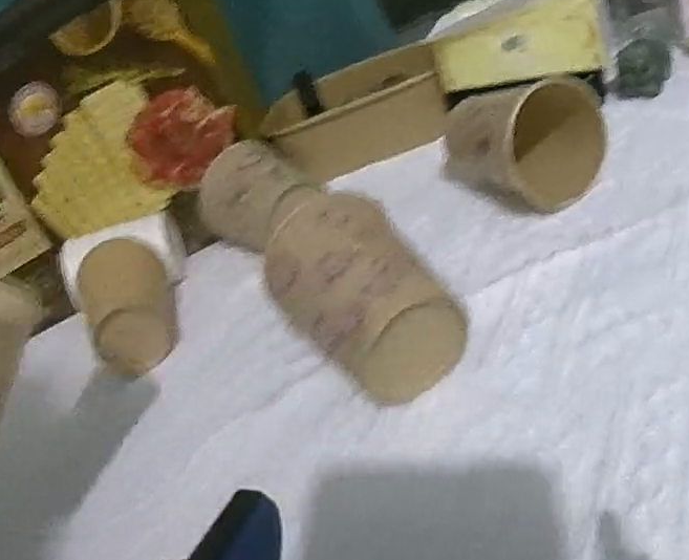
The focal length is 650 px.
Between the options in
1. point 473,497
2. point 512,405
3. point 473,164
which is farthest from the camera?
point 473,164

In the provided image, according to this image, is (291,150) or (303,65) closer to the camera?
(291,150)

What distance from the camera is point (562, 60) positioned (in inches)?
16.39

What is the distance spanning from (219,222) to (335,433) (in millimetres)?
219

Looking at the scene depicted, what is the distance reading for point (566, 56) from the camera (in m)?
0.413

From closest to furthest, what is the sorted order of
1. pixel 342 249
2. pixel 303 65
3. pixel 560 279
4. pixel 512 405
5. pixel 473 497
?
pixel 473 497 < pixel 512 405 < pixel 342 249 < pixel 560 279 < pixel 303 65

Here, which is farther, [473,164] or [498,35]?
[498,35]

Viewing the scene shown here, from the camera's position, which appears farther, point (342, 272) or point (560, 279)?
point (560, 279)

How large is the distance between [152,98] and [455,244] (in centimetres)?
26.3

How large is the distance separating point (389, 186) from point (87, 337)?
0.886 feet

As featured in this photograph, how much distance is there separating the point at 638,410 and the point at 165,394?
0.890 feet

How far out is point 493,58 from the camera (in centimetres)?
43.7

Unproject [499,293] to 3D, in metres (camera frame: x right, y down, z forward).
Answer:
(0.077, 0.006, 0.315)

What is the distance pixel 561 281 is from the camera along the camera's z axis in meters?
0.301

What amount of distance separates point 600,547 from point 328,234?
174mm

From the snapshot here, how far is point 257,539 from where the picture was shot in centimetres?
10.5

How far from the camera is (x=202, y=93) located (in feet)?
1.530

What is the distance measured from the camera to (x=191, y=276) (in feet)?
1.620

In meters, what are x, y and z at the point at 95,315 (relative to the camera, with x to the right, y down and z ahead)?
(-0.164, 0.020, 0.398)

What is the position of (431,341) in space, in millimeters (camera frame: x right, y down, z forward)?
(37, 26, 270)

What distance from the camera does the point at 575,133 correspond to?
1.167ft

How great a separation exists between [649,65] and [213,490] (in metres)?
0.402

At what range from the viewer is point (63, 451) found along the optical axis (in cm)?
37.9
